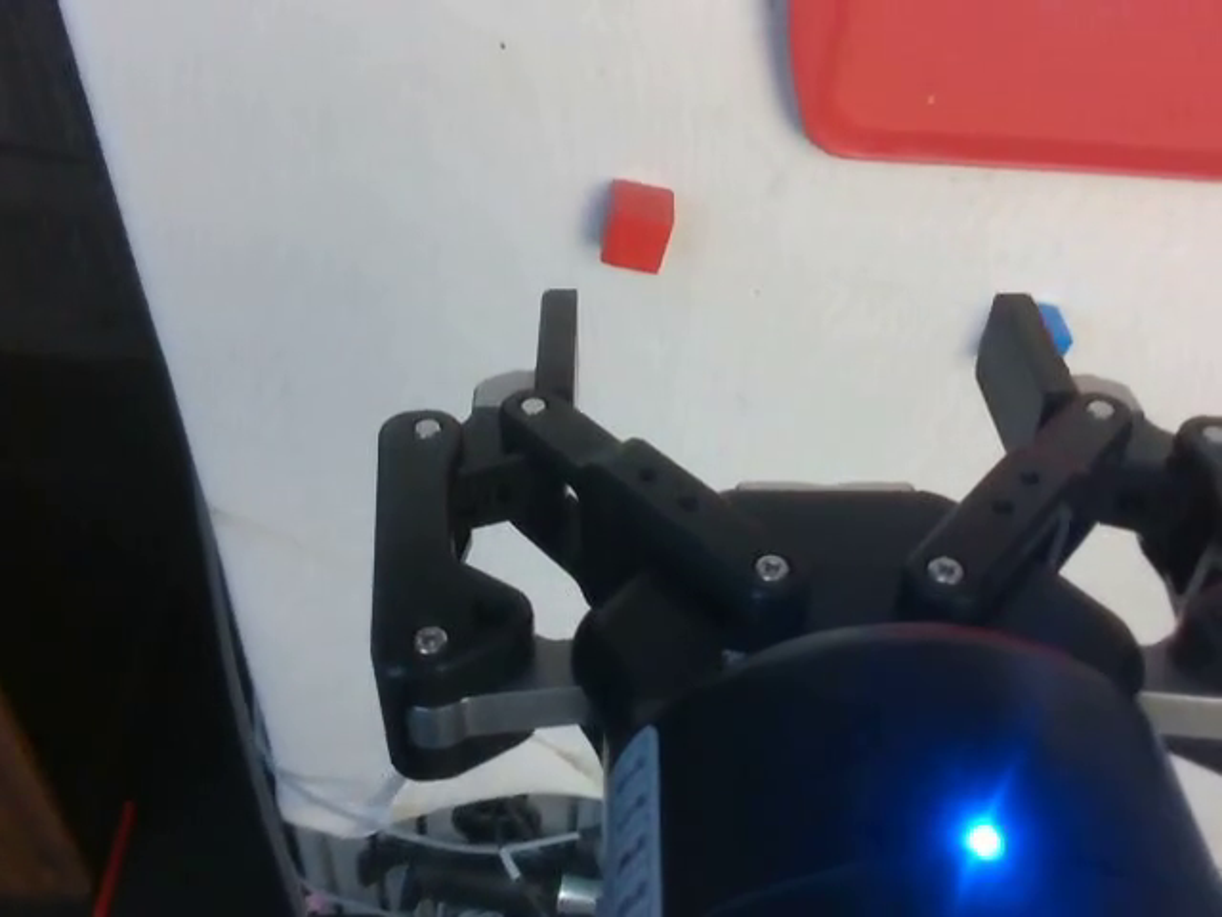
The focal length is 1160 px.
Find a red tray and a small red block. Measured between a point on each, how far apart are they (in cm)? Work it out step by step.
Red tray: pixel (1012, 75), depth ≈ 50.1 cm
Small red block: pixel (636, 226), depth ≈ 52.7 cm
Offset across the image ≈ 17.1 cm
Depth offset = 52.7 − 50.1 = 2.6 cm
Distance = √(offset across the image² + depth offset²) = √(17.1² + 2.6²) = 17.3 cm
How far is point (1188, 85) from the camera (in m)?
0.50
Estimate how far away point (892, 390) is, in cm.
62.3
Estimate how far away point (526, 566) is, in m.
0.71
